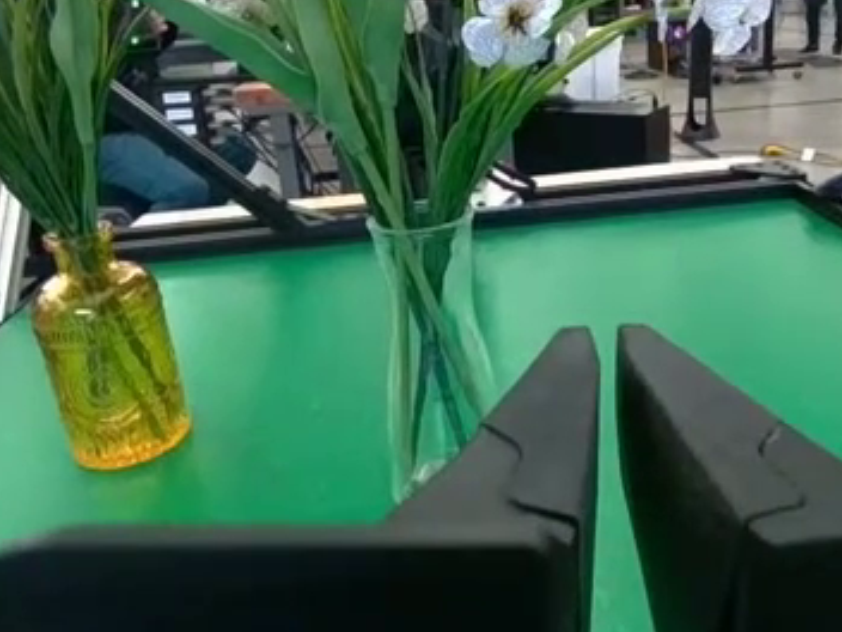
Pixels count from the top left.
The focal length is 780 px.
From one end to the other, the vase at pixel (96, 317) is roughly 13 cm.
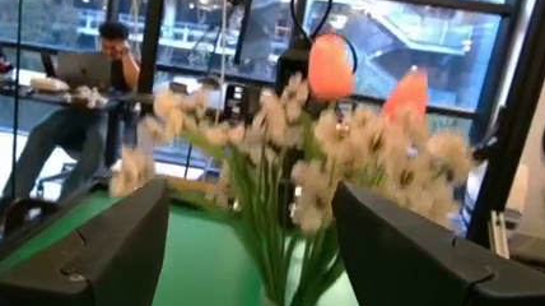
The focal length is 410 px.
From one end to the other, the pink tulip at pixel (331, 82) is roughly 5 cm.
